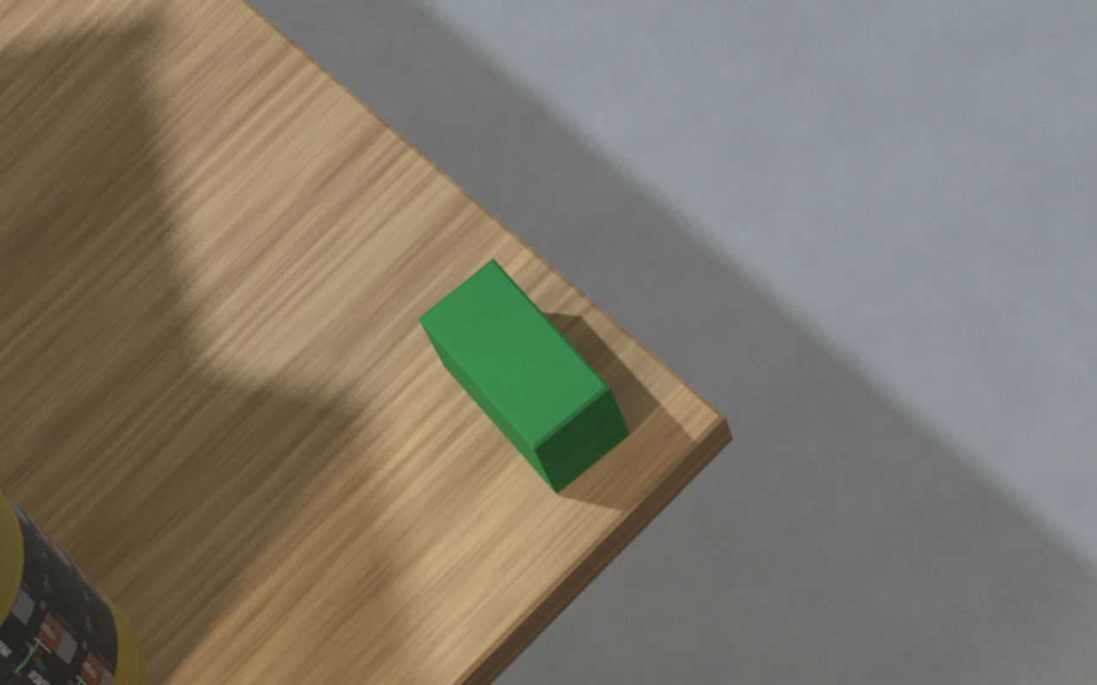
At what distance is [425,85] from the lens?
7.663ft

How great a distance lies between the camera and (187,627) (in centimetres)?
128.6

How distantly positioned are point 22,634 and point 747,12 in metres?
1.262

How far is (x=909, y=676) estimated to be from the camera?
82.72 inches

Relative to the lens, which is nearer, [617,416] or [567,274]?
[617,416]

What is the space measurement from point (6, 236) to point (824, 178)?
3.231 ft

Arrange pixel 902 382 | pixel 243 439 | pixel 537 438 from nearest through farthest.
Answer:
pixel 537 438
pixel 243 439
pixel 902 382

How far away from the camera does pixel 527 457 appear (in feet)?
4.180

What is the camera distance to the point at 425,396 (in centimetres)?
130.7

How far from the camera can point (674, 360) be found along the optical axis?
221.7 cm

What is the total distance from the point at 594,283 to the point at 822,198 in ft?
0.570

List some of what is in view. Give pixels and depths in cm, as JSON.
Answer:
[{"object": "block", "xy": [525, 376], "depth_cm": 124.2}]

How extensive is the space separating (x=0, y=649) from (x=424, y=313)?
0.228m

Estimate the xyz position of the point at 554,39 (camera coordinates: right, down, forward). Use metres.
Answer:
(0.005, -0.225, 2.331)

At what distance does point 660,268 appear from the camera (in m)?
2.246

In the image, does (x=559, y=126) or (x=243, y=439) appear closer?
(x=243, y=439)

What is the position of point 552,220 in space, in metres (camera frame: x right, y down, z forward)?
(0.003, -0.088, 2.275)

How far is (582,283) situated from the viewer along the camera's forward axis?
2.252 meters
